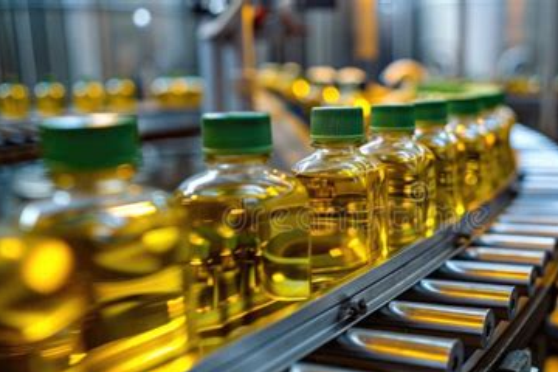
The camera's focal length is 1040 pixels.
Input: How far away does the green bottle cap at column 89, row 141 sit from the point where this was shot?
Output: ~41.6 cm
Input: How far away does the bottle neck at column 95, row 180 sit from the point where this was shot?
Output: ~43.5 cm
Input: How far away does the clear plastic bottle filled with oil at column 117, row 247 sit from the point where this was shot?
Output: ~43.6 cm
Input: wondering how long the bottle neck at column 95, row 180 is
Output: ~3.3 cm
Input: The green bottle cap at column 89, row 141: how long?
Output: ~3.9 cm
